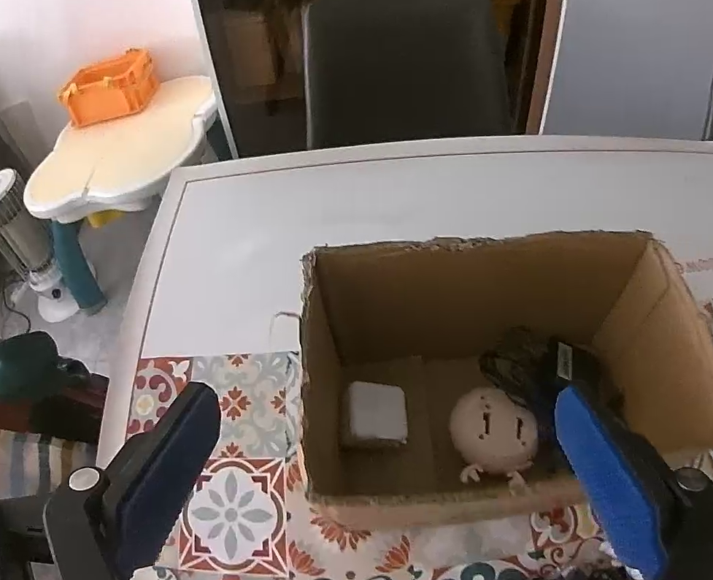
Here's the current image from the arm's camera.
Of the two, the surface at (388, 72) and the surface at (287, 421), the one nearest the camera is the surface at (287, 421).
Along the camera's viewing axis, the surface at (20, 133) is one hundred forty centimetres out.
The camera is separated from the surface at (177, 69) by one hundred thirty-one centimetres.
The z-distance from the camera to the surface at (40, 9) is one hundred three centimetres.
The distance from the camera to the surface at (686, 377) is twenty-three centimetres.
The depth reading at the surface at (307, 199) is fifty-three centimetres.
